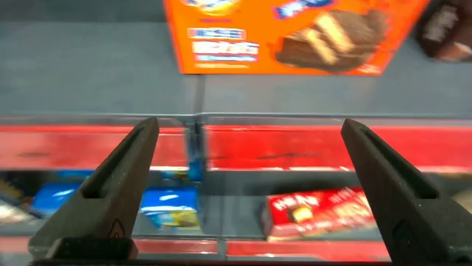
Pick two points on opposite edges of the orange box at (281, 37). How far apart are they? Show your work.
Real size ≈ 18.1 cm
Opposite edges: (172, 37), (405, 37)
Size in the image = 405 - 172 = 233 px
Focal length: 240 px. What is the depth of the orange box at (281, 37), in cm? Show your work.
Distance = focal length * real size / size in the image = 240 * 18.1 / 233 = 18.6 cm
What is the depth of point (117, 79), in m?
0.215
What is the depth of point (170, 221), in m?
0.474
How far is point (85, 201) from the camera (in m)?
0.070
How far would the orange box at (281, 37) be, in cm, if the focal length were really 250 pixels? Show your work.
Distance = focal length * real size / size in the image = 250 * 18.1 / 233 = 19.4 cm
